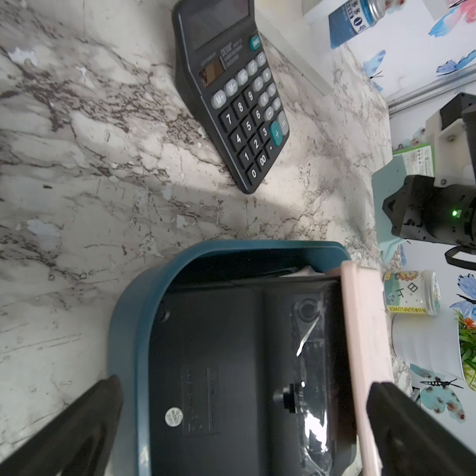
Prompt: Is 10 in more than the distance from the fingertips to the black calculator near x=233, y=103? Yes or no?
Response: yes

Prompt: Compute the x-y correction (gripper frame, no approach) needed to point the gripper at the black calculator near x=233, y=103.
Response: 0.3 in to the left, then 3.3 in up

